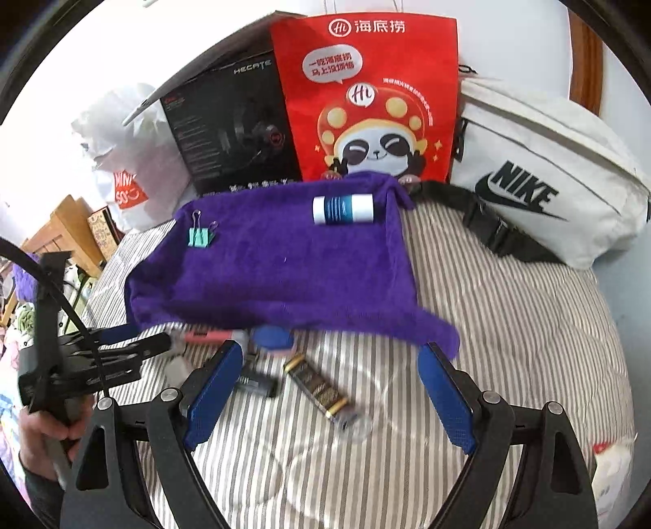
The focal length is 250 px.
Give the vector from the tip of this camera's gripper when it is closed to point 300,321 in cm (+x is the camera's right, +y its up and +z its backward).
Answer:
(-2.8, -0.3, -9.0)

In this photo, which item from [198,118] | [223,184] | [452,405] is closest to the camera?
[452,405]

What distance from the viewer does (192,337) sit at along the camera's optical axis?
234 millimetres

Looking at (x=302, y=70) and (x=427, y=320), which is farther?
(x=302, y=70)

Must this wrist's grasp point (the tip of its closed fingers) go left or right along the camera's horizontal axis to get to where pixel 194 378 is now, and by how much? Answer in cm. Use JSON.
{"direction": "left", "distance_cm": 5.1}

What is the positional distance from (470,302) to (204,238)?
35.4 cm

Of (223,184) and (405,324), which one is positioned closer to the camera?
(405,324)

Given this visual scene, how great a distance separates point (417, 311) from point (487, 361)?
0.301 ft

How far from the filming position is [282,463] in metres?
0.162

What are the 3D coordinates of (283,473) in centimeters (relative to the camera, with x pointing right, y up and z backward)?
(-3.9, -16.2, -15.6)

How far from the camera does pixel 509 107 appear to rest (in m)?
0.190

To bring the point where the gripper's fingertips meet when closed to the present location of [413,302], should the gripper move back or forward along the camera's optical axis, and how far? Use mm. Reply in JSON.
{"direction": "forward", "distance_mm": 70}

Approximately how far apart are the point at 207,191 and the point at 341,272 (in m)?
0.318

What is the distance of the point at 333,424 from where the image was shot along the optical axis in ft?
0.593

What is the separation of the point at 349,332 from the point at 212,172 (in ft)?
1.164

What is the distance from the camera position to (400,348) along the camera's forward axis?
0.214 metres

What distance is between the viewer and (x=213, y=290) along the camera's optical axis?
0.282 metres

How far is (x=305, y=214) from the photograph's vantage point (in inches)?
13.46

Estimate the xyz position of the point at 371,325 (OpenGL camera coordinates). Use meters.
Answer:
(0.036, -0.043, -0.215)

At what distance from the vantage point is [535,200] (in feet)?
0.739

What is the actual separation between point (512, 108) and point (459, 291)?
0.786 feet

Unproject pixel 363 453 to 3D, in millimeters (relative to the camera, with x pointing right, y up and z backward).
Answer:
(26, -141, -162)

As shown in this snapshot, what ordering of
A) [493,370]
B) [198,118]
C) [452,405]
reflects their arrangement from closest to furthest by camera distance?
1. [452,405]
2. [493,370]
3. [198,118]

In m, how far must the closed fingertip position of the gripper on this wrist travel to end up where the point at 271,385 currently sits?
0.106

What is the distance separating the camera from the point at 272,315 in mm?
218

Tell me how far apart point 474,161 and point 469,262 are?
14.8 centimetres

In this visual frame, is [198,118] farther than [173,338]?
Yes
